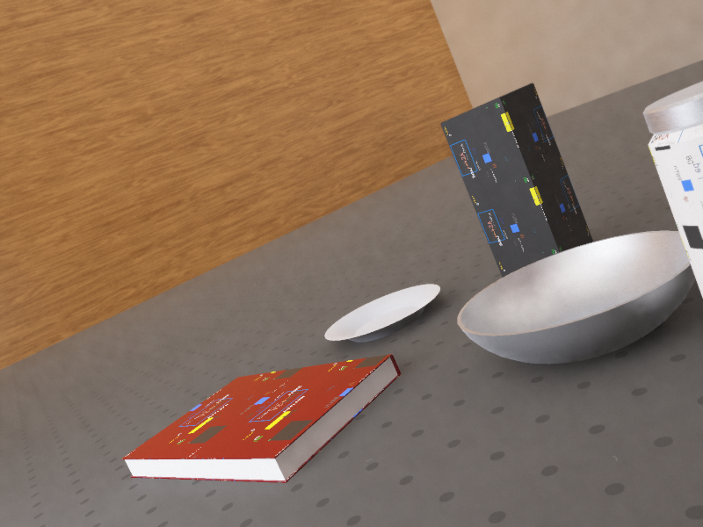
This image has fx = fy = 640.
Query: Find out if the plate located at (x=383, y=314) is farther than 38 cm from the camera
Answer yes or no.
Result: Yes.
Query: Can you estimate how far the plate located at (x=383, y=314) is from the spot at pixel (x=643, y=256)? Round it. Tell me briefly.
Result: About 35 cm, straight-line.
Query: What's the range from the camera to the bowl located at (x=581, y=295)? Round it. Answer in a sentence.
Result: I'd estimate 53 cm.
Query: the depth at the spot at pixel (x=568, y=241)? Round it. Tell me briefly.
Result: 63 cm.
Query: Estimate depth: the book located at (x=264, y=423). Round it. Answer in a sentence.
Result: I'd estimate 53 cm.
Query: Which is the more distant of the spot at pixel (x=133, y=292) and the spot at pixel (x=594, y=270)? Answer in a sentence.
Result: I'd go with the spot at pixel (x=133, y=292).
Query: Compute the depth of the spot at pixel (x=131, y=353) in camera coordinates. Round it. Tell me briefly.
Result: Maybe 143 cm.
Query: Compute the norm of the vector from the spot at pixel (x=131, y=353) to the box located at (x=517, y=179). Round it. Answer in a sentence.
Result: They're about 108 cm apart.
